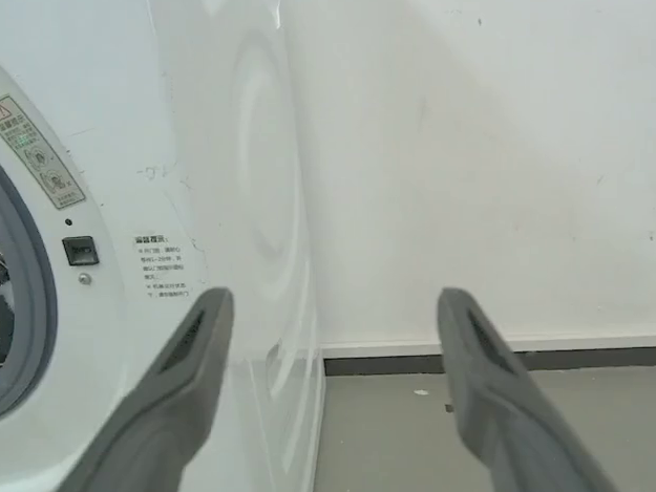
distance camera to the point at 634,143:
80.3 centimeters
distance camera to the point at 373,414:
88.7 centimeters
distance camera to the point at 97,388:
42.7 centimeters
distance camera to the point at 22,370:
42.5 centimeters
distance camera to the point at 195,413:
8.4 centimeters
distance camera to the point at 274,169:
61.3 centimeters
